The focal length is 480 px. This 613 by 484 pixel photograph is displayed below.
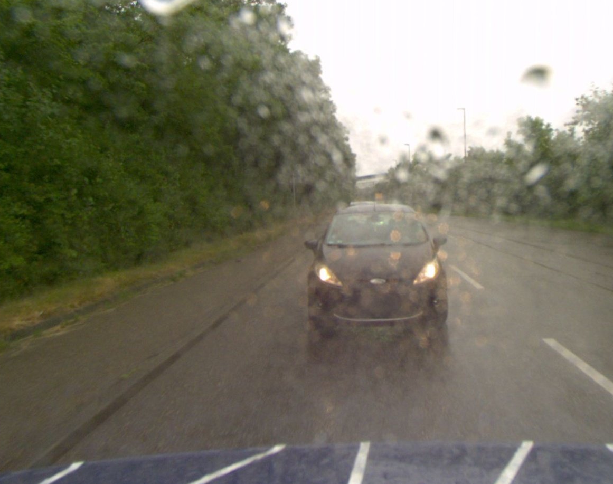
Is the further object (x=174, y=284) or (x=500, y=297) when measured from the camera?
(x=174, y=284)

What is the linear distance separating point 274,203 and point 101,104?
48.0 feet

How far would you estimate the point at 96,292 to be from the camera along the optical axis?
29.9 ft

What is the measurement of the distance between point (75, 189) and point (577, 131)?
86.8 ft

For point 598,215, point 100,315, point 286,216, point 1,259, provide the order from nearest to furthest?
1. point 1,259
2. point 100,315
3. point 598,215
4. point 286,216

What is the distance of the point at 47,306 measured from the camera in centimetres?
784

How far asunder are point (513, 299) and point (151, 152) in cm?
1079

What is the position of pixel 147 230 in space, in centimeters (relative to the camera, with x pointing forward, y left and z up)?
(1148, 350, 30)

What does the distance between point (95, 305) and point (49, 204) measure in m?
1.80

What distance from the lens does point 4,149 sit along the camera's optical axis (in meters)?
7.87

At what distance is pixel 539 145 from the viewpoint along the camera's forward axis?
97.2ft

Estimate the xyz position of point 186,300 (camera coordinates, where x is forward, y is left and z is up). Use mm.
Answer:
(8862, 2017, -984)

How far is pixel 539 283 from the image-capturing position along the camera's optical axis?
28.3ft

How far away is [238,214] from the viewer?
1922 cm

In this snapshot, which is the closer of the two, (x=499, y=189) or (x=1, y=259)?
(x=1, y=259)

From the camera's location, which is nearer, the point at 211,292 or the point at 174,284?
the point at 211,292

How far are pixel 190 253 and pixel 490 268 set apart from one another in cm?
854

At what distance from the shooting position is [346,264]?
6.05m

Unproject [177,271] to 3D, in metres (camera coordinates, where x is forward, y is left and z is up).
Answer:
(11.86, 2.91, -0.65)

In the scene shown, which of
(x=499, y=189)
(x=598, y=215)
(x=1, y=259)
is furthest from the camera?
(x=499, y=189)

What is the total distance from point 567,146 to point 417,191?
1864 inches

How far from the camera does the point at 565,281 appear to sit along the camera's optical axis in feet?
28.4

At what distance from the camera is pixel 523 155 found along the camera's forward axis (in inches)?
1175
